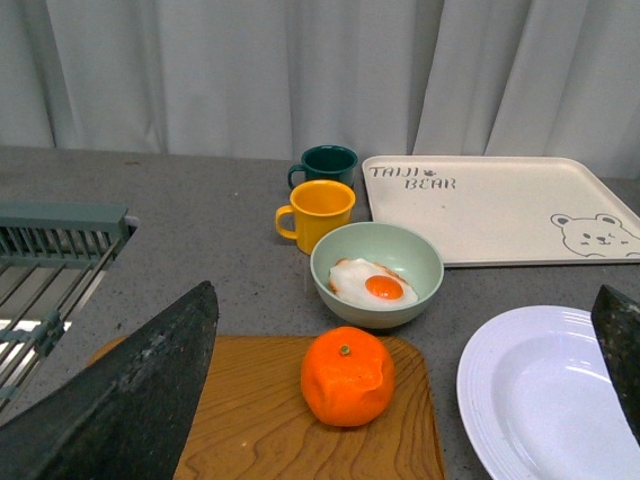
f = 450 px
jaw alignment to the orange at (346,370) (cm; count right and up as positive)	-2.0, -19.7
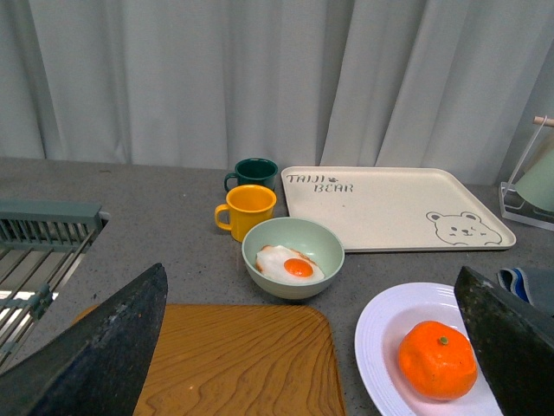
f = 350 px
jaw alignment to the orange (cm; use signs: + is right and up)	14.5, -22.3
